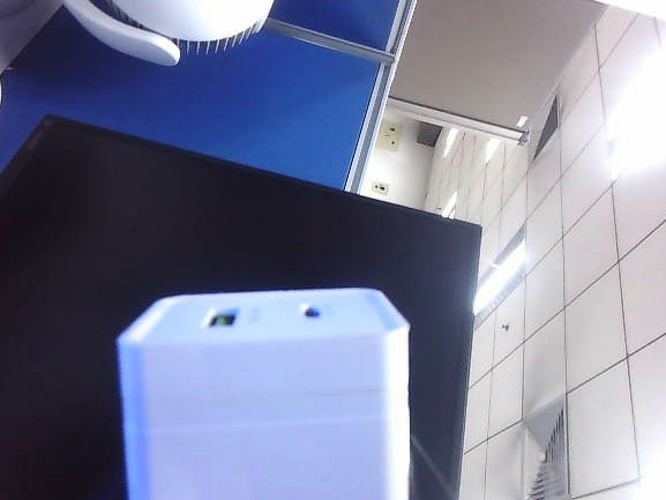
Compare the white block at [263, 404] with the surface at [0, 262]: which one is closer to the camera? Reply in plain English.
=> Between the white block at [263, 404] and the surface at [0, 262], the lens is nearest to the white block at [263, 404].
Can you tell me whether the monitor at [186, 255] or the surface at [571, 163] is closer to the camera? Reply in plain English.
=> Between the monitor at [186, 255] and the surface at [571, 163], the one closer to the camera is the monitor at [186, 255].
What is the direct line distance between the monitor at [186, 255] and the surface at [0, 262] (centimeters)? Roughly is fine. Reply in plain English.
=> Measured in 3D, the distance from the monitor at [186, 255] to the surface at [0, 262] is 12 cm.
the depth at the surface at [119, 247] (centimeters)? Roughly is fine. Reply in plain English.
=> The surface at [119, 247] appears at a camera distance of 36 cm.
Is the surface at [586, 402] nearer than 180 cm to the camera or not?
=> No.
